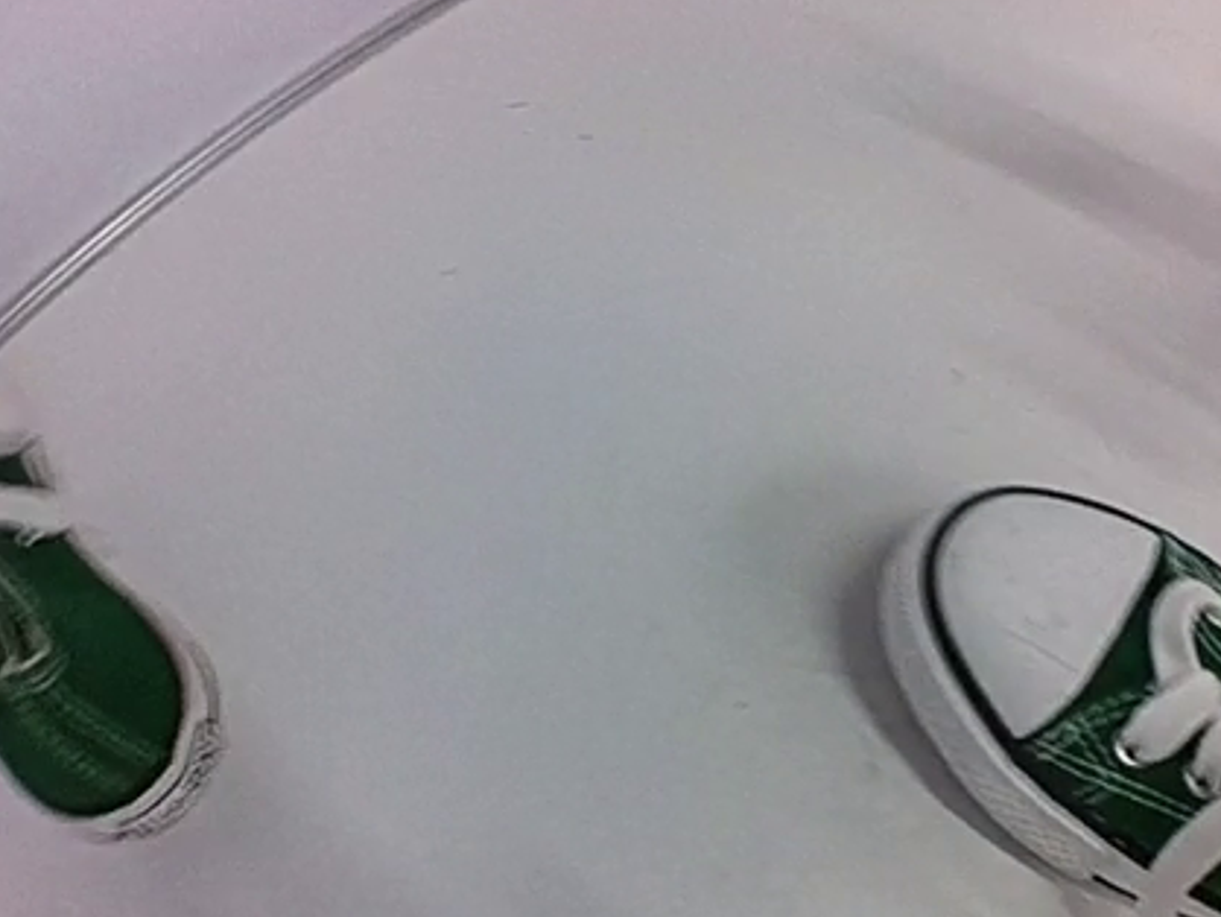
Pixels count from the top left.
The real-world width of the white rubber toe cap at column 1038, row 576 is close to 0.047m.
Measured in 3D, the distance from the white rubber toe cap at column 1038, row 576 to the shoe at column 1128, row 708 is 0.038m.
